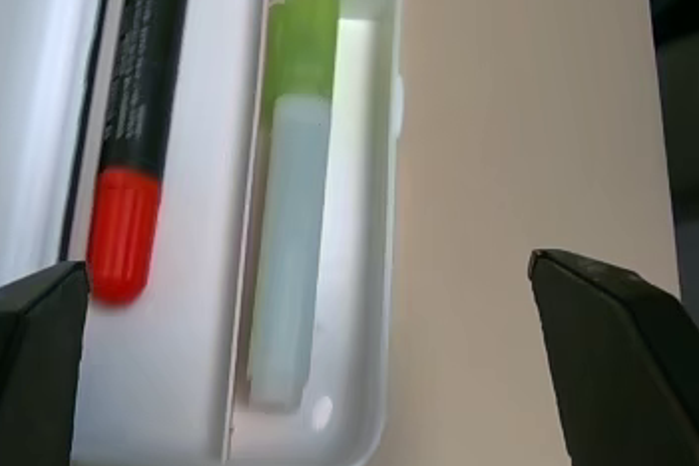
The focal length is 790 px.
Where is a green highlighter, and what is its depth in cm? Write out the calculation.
Position in the image: (303, 18)
Edge pixels: (265, 195), (323, 199)
Size in pixels = √((323 − 265)² + (199 − 195)²) = 58 px
True size ≈ 1.6 cm
Depth = focal length × true size ÷ size in pixels = 790 × 1.6 ÷ 58 = 21.8 cm
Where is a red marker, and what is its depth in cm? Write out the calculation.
Position in the image: (148, 44)
Edge pixels: (111, 89), (172, 97)
Size in pixels = √((172 − 111)² + (97 − 89)²) = 62 px
True size ≈ 1.6 cm
Depth = focal length × true size ÷ size in pixels = 790 × 1.6 ÷ 62 = 20.4 cm
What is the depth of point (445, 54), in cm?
24.2
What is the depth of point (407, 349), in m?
0.21
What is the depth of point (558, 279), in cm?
11.4
